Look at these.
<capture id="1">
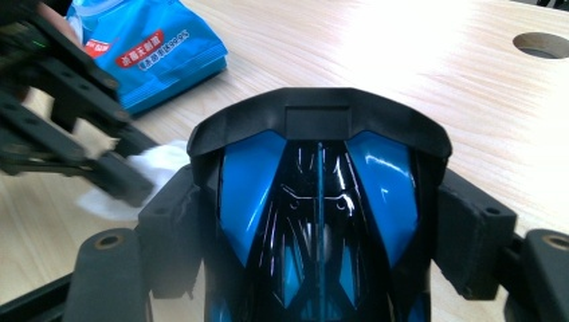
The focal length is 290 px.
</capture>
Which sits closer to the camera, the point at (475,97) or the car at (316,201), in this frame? the car at (316,201)
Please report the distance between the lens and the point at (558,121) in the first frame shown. approximately 21.5 centimeters
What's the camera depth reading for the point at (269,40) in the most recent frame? approximately 33.3 centimeters
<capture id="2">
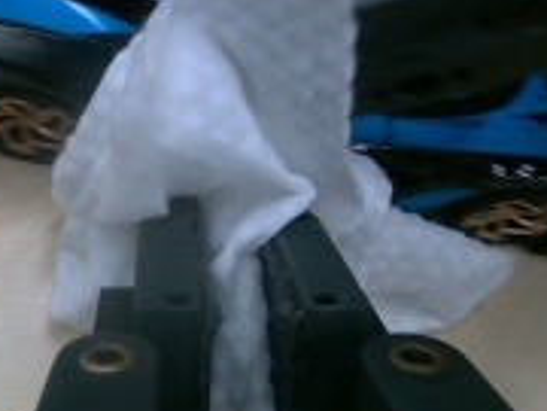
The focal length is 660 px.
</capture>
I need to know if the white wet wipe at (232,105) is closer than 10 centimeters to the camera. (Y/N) Y
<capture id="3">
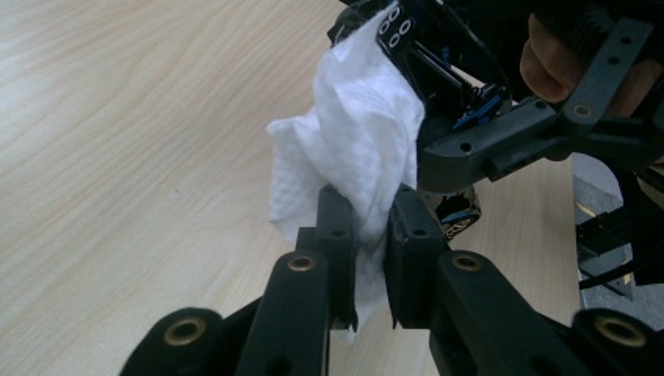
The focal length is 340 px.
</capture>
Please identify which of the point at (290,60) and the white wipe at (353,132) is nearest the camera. the white wipe at (353,132)
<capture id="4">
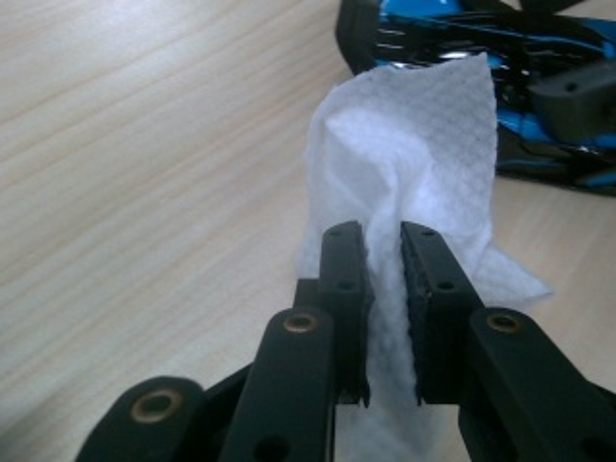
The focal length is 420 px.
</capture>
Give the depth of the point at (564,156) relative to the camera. approximately 13.4 centimeters
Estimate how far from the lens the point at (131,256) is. approximately 13.4 centimeters
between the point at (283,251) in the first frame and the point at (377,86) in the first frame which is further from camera the point at (377,86) in the first frame
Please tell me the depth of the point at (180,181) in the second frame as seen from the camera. approximately 8.2 centimeters
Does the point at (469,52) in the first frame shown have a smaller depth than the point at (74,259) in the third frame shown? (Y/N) N
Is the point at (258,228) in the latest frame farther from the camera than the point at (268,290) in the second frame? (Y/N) Y
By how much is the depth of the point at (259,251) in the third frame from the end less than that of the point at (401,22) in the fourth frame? 5.9 centimeters
